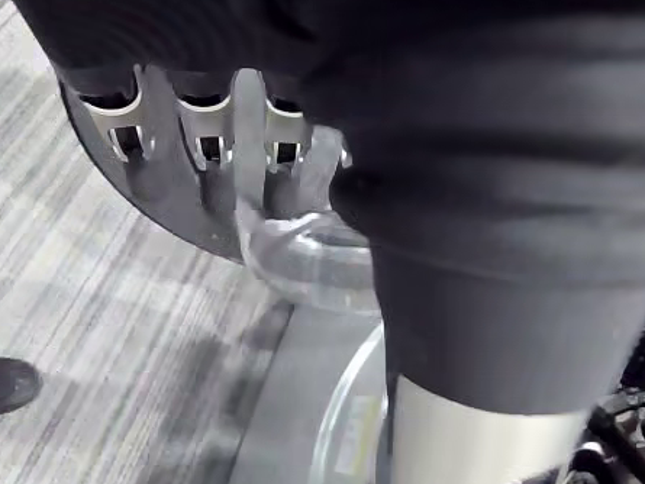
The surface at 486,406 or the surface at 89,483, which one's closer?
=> The surface at 486,406
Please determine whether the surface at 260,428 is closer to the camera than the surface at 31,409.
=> Nope
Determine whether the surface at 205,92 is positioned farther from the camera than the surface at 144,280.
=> Nope
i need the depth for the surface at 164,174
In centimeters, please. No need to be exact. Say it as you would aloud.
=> Seventeen centimetres
